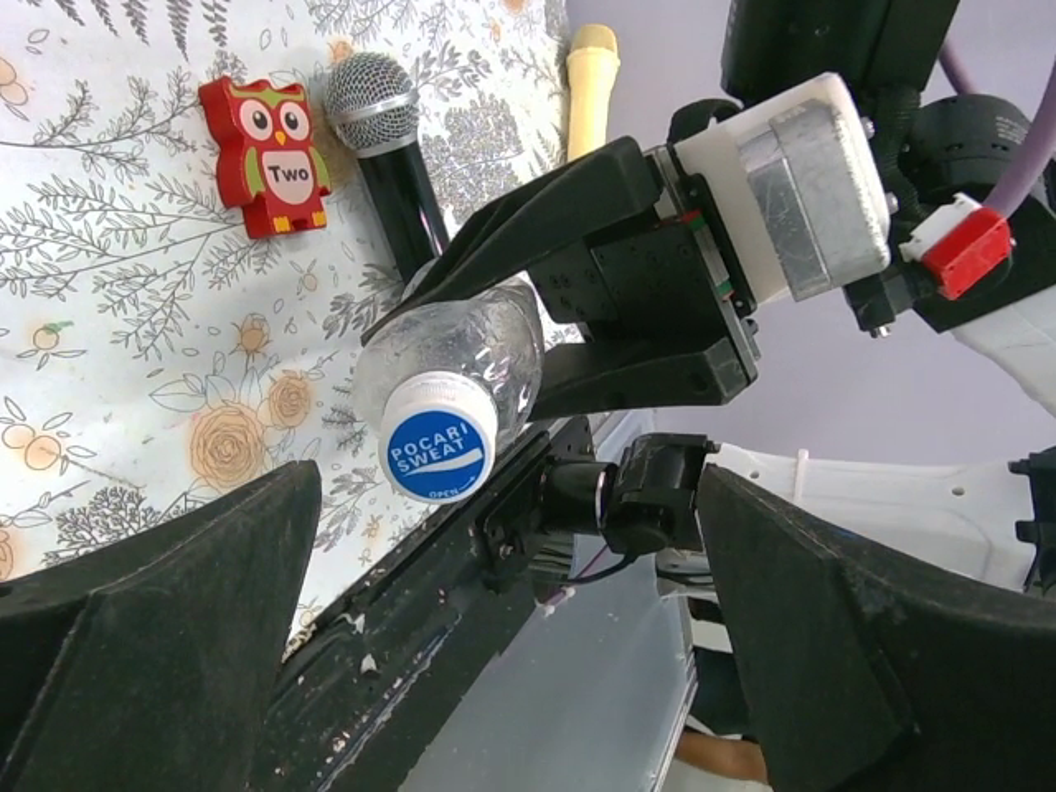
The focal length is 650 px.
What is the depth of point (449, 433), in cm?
16.0
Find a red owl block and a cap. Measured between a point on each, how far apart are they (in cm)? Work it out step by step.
Red owl block: pixel (273, 174), depth: about 30.2 cm
Cap: pixel (441, 419), depth: about 15.9 cm
Difference in the image plane: about 14.7 cm
Depth difference = 30.2 - 15.9 = 14.3 cm
Distance = sqrt(difference in the image plane^2 + depth difference^2) = sqrt(14.7^2 + 14.3^2) = 20.5 cm
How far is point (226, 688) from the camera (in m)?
0.104
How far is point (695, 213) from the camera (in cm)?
20.2
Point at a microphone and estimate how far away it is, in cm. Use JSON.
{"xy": [372, 98], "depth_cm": 32.6}
